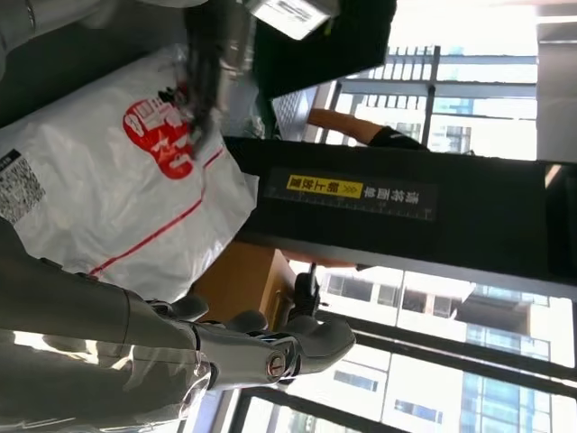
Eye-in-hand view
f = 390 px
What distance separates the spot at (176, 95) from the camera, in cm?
Around 32.1 cm.
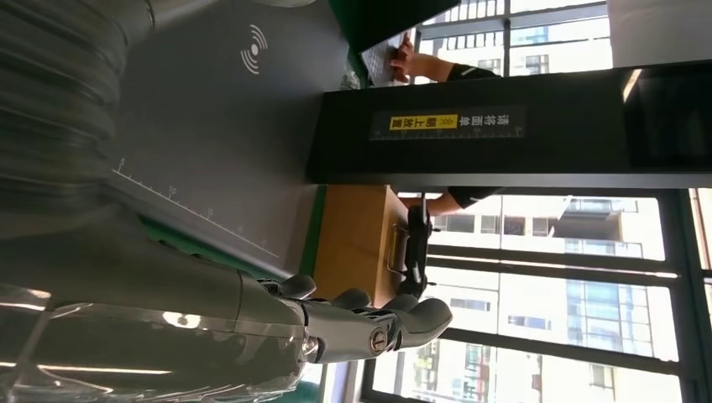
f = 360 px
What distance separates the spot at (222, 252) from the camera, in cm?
Around 38.5 cm.
